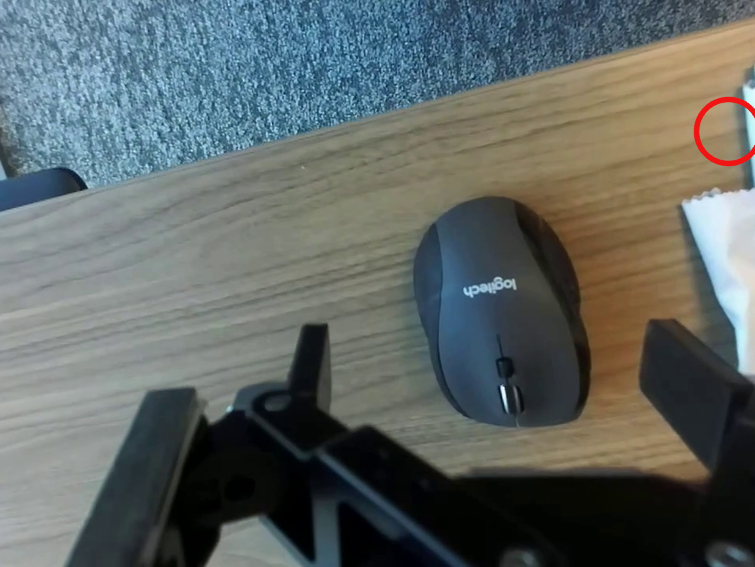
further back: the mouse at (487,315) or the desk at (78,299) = desk
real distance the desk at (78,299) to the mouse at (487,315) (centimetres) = 21.3
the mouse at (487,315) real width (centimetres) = 6.2
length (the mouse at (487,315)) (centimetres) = 9.9
